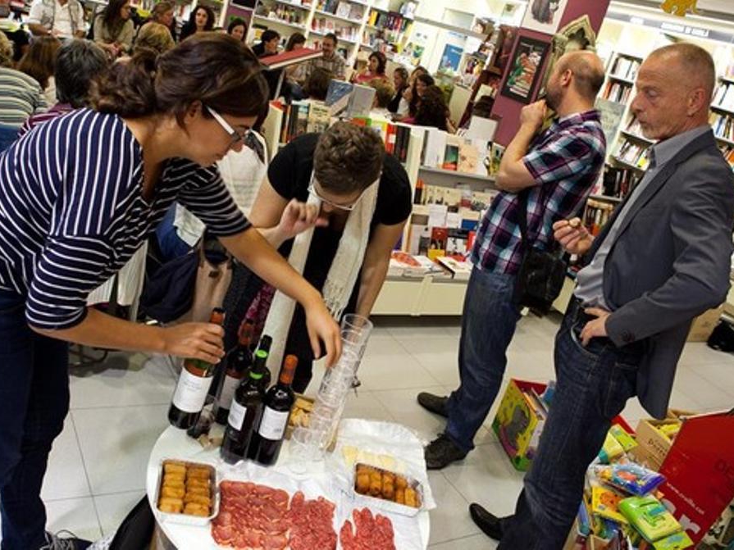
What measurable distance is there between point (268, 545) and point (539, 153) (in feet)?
5.96

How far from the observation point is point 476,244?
9.60ft

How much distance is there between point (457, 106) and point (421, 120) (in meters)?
2.70

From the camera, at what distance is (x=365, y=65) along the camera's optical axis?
10657 mm

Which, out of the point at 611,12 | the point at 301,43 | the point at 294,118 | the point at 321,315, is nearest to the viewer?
the point at 321,315

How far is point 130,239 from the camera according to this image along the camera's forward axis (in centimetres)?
136

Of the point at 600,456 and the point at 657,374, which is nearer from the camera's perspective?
the point at 657,374

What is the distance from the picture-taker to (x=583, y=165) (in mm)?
2626

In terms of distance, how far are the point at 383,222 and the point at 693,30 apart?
841cm

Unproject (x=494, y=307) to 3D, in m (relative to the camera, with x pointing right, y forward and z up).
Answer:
(0.55, 2.85, -0.14)

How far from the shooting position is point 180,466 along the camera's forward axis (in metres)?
1.57

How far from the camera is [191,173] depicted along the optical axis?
149 cm

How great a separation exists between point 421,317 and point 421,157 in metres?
1.18

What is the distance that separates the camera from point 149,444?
2.74 metres

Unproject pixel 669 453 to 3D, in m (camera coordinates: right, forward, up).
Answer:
(1.19, 2.62, -0.70)

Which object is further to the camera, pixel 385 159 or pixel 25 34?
pixel 25 34

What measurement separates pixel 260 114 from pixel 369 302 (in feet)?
4.05

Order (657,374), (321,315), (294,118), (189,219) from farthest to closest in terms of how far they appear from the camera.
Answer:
(294,118) → (189,219) → (657,374) → (321,315)

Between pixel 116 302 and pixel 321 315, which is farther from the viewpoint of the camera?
pixel 116 302

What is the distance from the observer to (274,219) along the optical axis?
2300mm

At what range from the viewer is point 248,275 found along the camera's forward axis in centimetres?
247

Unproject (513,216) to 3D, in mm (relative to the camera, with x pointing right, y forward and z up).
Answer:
(622, 2794, 247)

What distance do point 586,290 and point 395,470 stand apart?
0.85 metres
